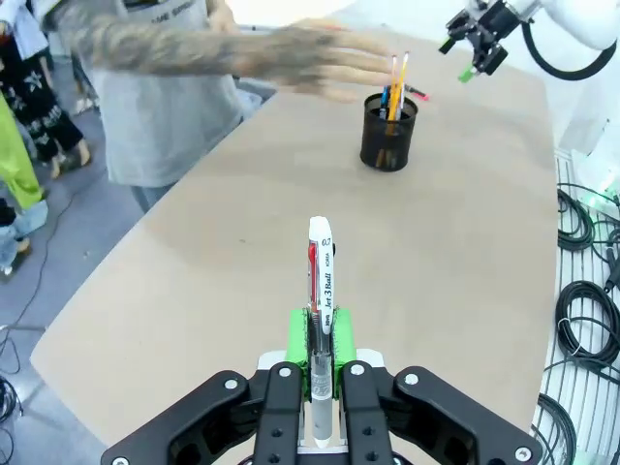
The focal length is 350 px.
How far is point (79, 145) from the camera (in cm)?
184.4
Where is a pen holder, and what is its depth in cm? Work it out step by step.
Location: (386, 139)
Edges: (363, 129), (411, 137)
Apparent size = sqrt((411 - 363)^2 + (137 - 129)^2) = 49 px
Physical size ≈ 7.5 cm
Depth = focal length * physical size / apparent size = 350 * 7.5 / 49 = 53.6 cm
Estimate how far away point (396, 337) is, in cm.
37.6
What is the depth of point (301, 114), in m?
0.64
